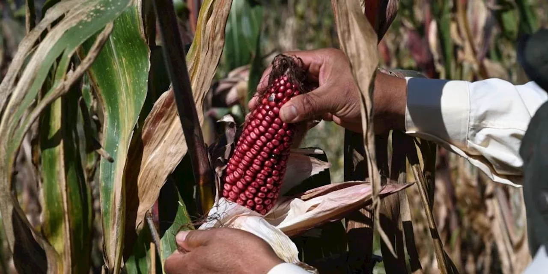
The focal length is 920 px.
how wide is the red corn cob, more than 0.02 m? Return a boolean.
true
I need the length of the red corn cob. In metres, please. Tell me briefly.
Around 0.170 m long.
